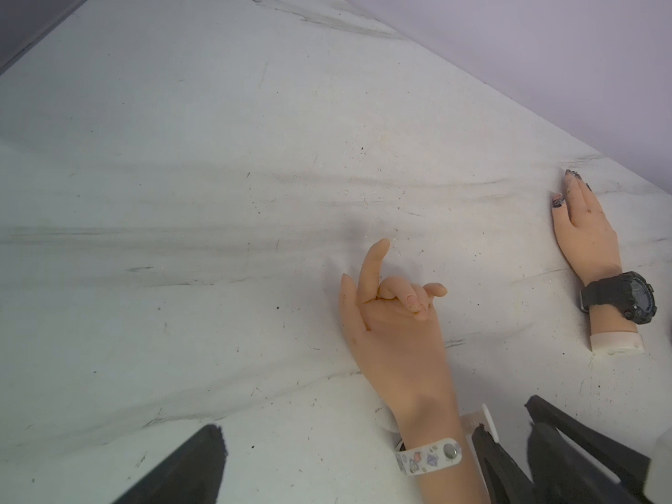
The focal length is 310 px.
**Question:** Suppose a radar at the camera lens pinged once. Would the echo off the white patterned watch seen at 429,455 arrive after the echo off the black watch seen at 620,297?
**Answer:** no

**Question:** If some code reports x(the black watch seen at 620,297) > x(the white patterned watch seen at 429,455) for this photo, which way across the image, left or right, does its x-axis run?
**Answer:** right

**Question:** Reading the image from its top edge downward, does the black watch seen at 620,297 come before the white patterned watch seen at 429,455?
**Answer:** yes

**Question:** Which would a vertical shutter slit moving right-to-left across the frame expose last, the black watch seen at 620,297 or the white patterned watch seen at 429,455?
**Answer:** the white patterned watch

